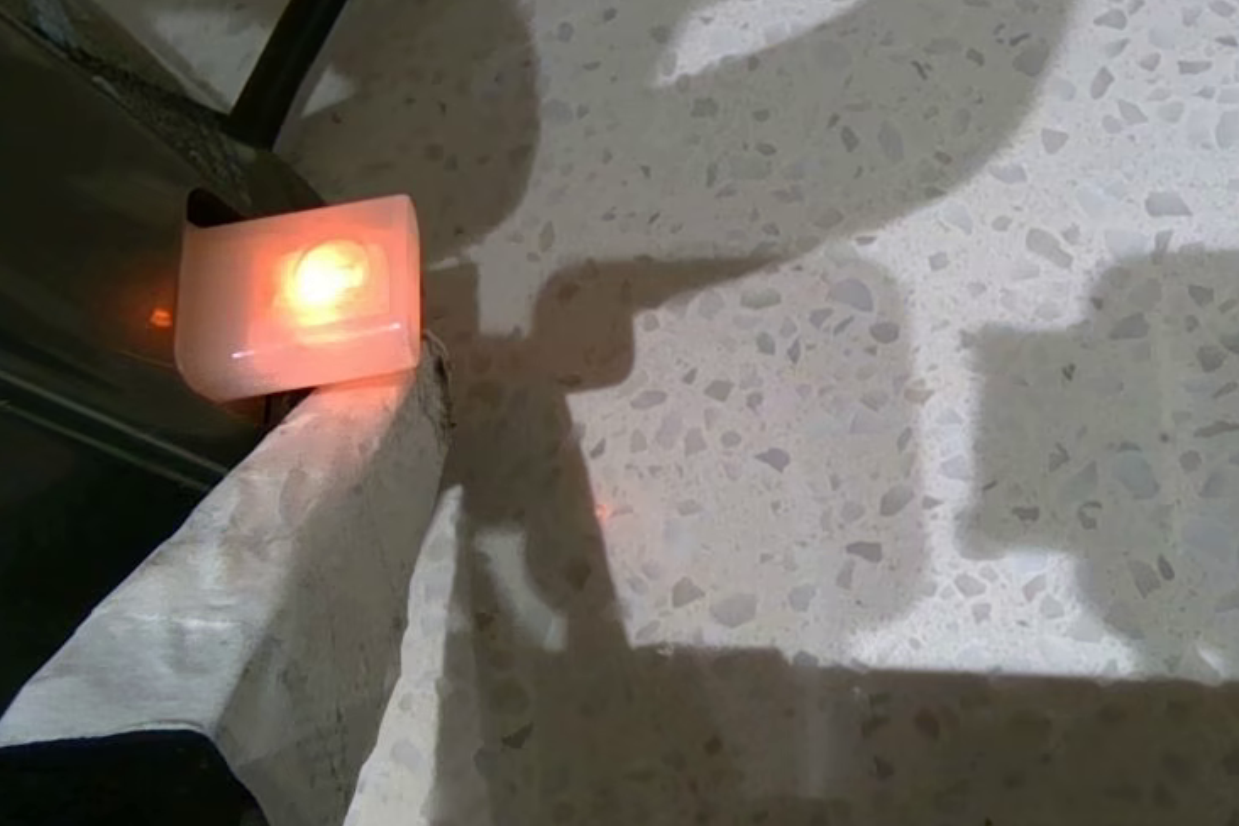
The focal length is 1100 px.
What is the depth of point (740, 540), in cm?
13.6
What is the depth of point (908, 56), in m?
0.154
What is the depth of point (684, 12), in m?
0.164
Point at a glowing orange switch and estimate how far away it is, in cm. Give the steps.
Position in the image: (335, 339)
Edge pixels: (171, 319), (420, 281)
Size in pixels = sqrt((420 - 171)^2 + (319 - 281)^2) = 252 px
True size: about 2.3 cm
Depth = focal length * true size / size in pixels = 1100 * 2.3 / 252 = 10.0 cm
